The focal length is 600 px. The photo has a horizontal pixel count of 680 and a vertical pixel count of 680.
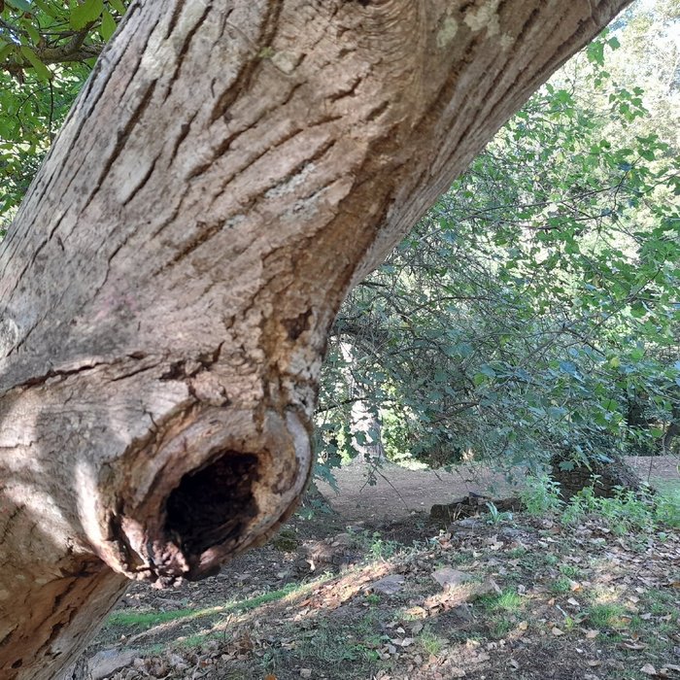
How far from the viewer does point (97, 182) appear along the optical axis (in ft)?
3.45

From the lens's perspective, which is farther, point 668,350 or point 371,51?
point 668,350

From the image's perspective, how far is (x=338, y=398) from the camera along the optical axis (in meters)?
4.94

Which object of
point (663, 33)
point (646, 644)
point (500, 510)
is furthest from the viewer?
point (663, 33)

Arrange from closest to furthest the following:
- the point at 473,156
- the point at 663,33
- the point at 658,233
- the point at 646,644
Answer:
the point at 473,156 → the point at 646,644 → the point at 658,233 → the point at 663,33

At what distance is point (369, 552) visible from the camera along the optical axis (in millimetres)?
6645

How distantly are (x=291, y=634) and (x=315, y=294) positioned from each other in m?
3.45

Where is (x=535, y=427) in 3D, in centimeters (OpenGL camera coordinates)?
(155, -70, -476)

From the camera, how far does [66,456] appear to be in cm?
103

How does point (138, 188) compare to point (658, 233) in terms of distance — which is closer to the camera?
point (138, 188)

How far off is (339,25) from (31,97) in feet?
14.1

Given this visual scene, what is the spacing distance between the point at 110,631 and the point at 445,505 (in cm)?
448

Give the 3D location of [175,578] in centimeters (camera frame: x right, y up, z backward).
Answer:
(-30, -43, -108)

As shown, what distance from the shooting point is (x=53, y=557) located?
3.76 ft

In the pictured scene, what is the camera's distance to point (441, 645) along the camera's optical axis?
354 centimetres

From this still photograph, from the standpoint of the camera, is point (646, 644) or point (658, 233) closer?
point (646, 644)

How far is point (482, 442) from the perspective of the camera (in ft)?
16.6

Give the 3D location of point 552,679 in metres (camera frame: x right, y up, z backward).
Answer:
(1.16, -1.85, -3.27)

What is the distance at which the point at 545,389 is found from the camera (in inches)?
171

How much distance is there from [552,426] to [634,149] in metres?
2.84

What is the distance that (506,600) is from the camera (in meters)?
3.96

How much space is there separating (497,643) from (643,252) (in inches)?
113

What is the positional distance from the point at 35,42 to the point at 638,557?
5.49 m
